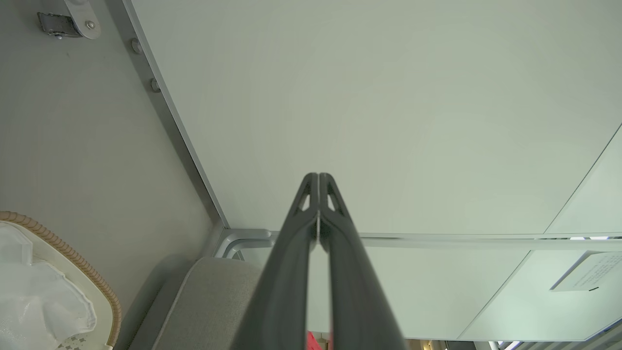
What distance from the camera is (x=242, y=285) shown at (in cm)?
60.0

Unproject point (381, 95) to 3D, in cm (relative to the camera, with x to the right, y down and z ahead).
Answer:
(15.8, -16.3, 53.9)

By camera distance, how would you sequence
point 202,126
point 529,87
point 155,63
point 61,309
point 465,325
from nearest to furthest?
1. point 61,309
2. point 529,87
3. point 155,63
4. point 202,126
5. point 465,325

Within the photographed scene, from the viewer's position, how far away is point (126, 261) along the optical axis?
54.4 cm

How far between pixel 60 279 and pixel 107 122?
13.05 inches

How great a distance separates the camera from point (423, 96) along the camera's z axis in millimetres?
530

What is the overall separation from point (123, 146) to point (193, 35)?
305 mm

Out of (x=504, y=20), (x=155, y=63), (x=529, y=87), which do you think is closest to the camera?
(x=504, y=20)

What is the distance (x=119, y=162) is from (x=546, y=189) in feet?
3.646

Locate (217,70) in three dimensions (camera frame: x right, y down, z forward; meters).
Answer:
(-0.217, -0.222, 0.541)

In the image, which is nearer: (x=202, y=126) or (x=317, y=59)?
(x=317, y=59)

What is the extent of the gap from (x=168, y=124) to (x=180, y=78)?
0.640 ft

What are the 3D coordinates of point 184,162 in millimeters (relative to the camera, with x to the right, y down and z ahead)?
(-413, -17, 764)

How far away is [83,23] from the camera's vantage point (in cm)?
38.2

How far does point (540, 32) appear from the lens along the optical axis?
427 mm

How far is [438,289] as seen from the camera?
1010 mm

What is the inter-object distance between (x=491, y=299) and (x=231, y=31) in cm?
140.2

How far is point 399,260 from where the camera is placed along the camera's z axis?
914 mm

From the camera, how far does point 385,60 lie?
494 mm

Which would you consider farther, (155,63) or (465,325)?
(465,325)

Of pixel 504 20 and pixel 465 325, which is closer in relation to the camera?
pixel 504 20

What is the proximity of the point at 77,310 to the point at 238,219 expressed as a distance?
20.57 inches

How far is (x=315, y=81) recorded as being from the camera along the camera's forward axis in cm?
53.6
